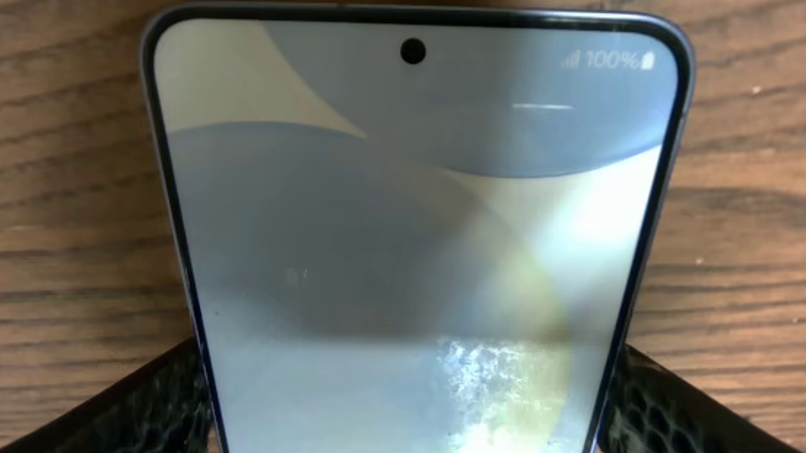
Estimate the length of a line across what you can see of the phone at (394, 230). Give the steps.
True size ≈ 7.5 cm
Edges: (174, 230), (651, 230)
Size in pixels = 651 - 174 = 477 px
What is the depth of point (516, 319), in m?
0.079
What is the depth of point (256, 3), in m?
0.066
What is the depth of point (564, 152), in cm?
6.8
